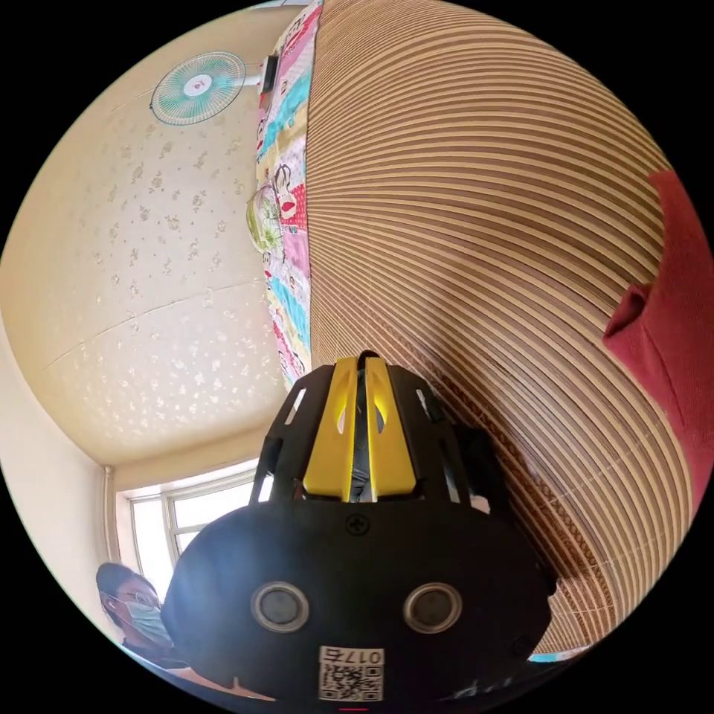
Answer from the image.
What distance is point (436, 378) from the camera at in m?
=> 0.202 meters
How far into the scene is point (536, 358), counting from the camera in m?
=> 0.107 meters
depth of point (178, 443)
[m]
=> 1.474 meters
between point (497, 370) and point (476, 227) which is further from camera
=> point (497, 370)
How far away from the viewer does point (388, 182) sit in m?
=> 0.164 meters
